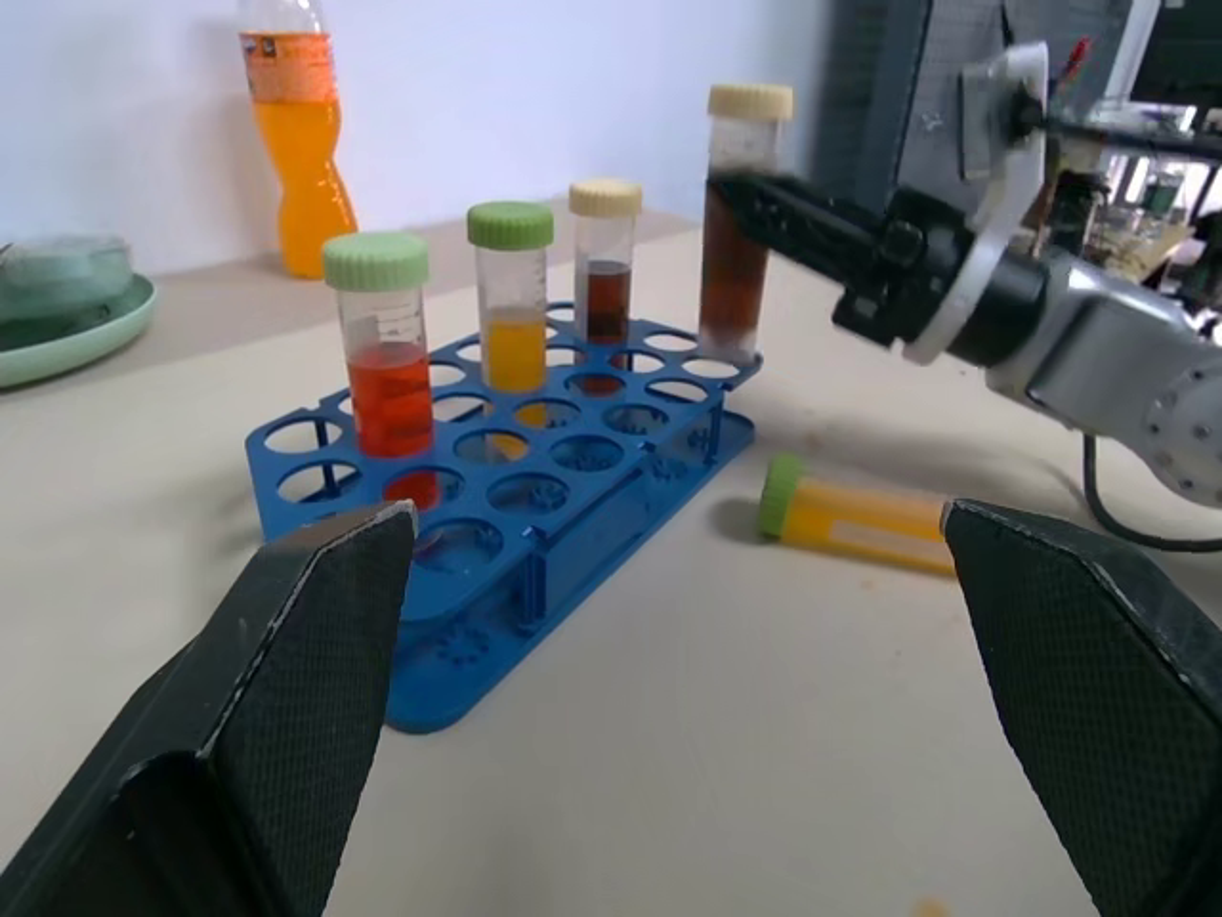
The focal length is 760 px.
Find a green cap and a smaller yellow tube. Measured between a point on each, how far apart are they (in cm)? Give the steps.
Green cap: at (363, 262), depth: about 23.3 cm
Smaller yellow tube: at (881, 526), depth: about 29.7 cm
Difference across the image: about 20.4 cm
Depth difference = 29.7 - 23.3 = 6.4 cm
Distance = sqrt(difference across the image^2 + depth difference^2) = sqrt(20.4^2 + 6.4^2) = 21.4 cm
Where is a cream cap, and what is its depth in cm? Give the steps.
Location: (749, 100)
Edge pixels: (709, 103), (793, 103)
Size in pixels = 793 - 709 = 84 px
Actual size: about 3.2 cm
Depth = focal length * actual size / size in pixels = 760 * 3.2 / 84 = 29.0 cm
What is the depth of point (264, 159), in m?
0.622
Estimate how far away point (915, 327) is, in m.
0.293
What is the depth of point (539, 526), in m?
0.240
